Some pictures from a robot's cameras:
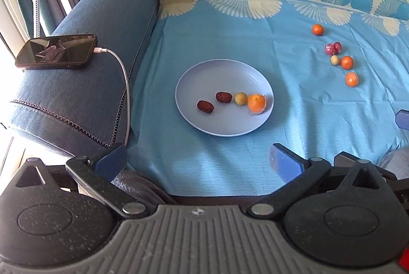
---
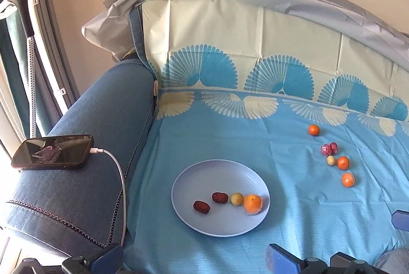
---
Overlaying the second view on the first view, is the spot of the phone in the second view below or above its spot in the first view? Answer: Below
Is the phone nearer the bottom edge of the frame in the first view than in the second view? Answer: No
